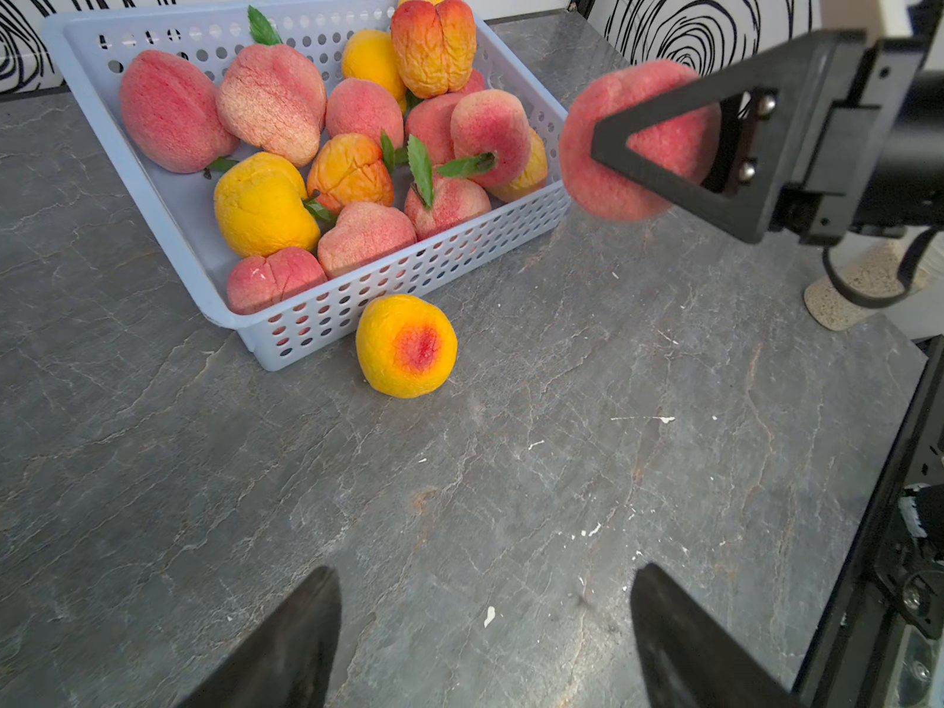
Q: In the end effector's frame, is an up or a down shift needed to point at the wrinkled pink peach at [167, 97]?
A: The gripper should go up.
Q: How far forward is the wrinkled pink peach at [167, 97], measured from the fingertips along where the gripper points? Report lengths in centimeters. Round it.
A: 26 cm forward.
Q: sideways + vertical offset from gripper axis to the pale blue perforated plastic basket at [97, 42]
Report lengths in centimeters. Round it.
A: Move 27 cm left and 15 cm up.
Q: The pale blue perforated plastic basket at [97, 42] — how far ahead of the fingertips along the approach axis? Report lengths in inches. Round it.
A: 11 in ahead.
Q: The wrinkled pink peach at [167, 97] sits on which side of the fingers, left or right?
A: Left, I think.
